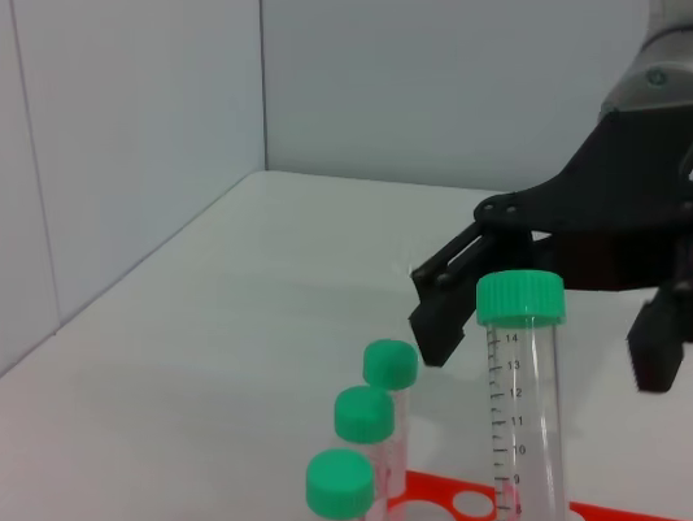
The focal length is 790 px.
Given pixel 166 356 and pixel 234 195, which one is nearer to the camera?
pixel 166 356

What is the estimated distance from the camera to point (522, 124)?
0.781 m

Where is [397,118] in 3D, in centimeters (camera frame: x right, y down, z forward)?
(5.2, -14.4, 80.6)

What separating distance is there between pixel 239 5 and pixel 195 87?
11.4cm

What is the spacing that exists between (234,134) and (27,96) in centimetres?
31.3

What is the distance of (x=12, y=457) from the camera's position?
41.8 cm

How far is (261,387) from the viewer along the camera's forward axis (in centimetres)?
48.0

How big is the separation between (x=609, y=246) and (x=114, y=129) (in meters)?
0.394

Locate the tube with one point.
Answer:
(521, 441)

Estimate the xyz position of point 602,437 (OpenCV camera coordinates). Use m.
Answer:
(0.143, 0.099, 0.445)

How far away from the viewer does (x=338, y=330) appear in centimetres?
54.4

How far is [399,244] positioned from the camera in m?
0.680

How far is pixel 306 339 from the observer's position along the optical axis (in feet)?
1.745

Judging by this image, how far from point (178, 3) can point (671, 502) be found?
1.617ft

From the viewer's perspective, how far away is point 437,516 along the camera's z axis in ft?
1.057

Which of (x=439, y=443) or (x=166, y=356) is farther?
(x=166, y=356)

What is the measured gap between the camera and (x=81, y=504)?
38.8cm

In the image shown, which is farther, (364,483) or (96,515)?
(96,515)
